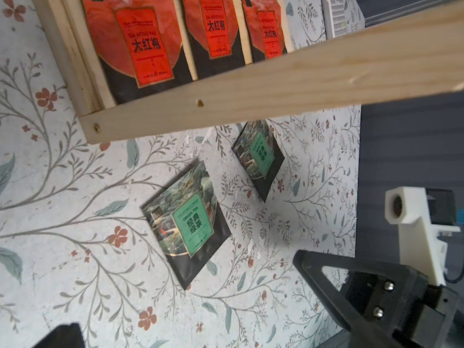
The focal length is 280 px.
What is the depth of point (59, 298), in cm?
19.0
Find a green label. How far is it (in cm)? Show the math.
Location: (189, 216)
Edge pixels: (184, 202), (203, 244)
Span in the image = sqrt((203 - 184)^2 + (244 - 202)^2) = 46 px
True span ≈ 4.7 cm
Depth = focal length * true span / span in the image = 280 * 4.7 / 46 = 28.6 cm
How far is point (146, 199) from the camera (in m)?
0.242
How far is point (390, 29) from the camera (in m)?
0.073
